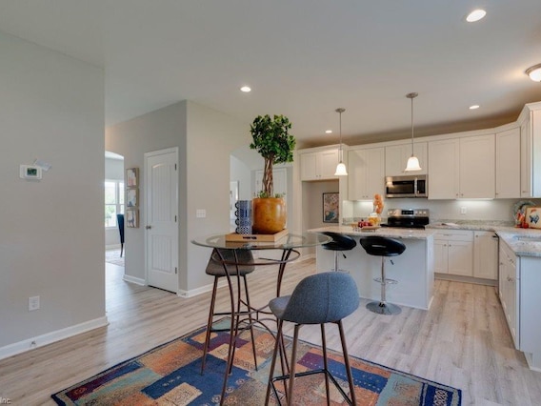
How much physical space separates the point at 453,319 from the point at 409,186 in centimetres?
281

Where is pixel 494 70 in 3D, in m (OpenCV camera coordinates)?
(2.46, -1.45, 3.01)

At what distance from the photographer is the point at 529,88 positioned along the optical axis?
3459 mm

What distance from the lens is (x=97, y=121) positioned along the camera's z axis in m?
3.14

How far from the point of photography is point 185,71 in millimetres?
3199

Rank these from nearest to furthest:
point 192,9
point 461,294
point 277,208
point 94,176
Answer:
1. point 277,208
2. point 192,9
3. point 94,176
4. point 461,294

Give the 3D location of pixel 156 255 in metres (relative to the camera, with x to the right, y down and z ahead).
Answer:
(-1.77, 0.83, 4.49)

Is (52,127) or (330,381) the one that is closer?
(330,381)

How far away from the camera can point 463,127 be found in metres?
5.12

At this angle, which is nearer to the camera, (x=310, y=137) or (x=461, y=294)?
(x=461, y=294)

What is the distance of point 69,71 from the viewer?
116 inches

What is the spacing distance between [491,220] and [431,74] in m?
3.17

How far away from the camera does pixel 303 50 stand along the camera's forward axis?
2.73 meters

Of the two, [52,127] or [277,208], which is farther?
[52,127]

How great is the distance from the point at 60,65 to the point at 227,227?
2816mm

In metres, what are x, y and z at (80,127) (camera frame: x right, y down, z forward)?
(-1.96, -0.78, 3.01)

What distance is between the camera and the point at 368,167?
576 cm

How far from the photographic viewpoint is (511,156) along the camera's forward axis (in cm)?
428

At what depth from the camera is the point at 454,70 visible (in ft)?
9.92

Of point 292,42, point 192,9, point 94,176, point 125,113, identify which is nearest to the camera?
point 192,9

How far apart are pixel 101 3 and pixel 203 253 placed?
3.06 metres

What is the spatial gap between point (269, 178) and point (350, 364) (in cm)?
163

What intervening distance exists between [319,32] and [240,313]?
236cm
